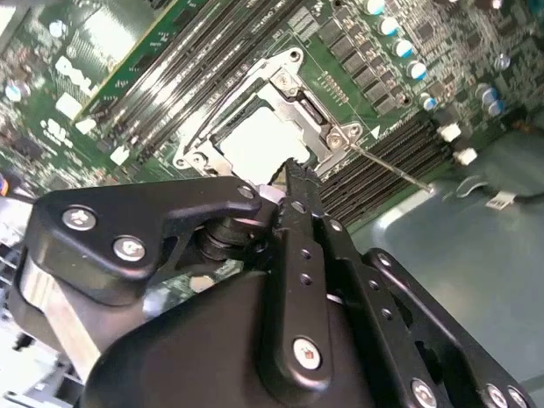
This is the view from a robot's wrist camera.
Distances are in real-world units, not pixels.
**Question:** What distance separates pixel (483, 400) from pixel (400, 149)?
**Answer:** 159mm

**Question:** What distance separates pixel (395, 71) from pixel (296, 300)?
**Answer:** 161mm

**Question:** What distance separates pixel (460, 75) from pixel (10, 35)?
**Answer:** 241mm

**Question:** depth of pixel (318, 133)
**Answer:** 202mm

